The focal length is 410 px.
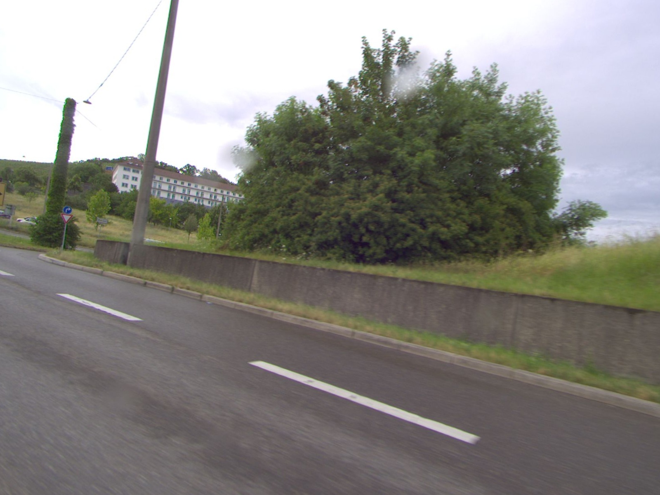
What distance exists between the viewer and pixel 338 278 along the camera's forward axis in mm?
10630

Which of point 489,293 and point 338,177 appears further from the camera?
point 338,177

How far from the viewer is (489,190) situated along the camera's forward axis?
14025 mm

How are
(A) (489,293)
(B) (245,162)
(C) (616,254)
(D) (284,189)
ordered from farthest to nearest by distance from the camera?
(B) (245,162) → (D) (284,189) → (C) (616,254) → (A) (489,293)

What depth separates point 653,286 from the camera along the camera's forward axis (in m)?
8.07

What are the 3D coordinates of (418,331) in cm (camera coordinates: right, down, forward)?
(198, 180, 895)

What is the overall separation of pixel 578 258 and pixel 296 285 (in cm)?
782

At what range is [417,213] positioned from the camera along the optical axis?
12.9m

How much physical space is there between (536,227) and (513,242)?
272 cm

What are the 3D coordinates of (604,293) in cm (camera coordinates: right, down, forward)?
(545, 87, 774)

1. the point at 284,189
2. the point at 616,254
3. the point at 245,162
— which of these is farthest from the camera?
the point at 245,162

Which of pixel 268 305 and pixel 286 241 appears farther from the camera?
pixel 286 241

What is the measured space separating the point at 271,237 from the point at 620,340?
1040 cm

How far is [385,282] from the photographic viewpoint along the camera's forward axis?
9793 mm

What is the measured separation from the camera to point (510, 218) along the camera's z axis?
14324mm

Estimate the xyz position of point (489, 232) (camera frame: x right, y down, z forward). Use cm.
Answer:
(560, -53, 1398)

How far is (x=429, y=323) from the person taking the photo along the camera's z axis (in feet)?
29.3

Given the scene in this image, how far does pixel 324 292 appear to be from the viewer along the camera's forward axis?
10803mm

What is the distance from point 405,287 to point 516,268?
375 centimetres

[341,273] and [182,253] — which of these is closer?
[341,273]

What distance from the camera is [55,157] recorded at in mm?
34451

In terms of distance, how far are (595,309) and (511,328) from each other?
1.51 m

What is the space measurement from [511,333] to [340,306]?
13.8 feet
